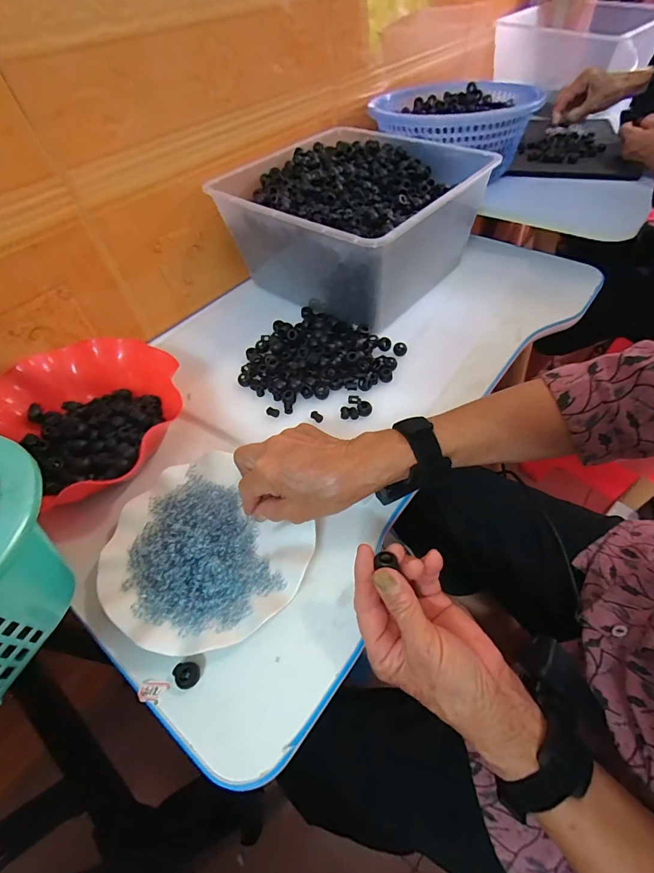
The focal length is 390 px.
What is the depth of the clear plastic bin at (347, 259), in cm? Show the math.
Endpoints: (204, 185), (488, 185)
True span: about 41.9 cm
Apparent span = 488 - 204 = 284 px
Depth = focal length * true span / apparent span = 390 * 41.9 / 284 = 57.5 cm
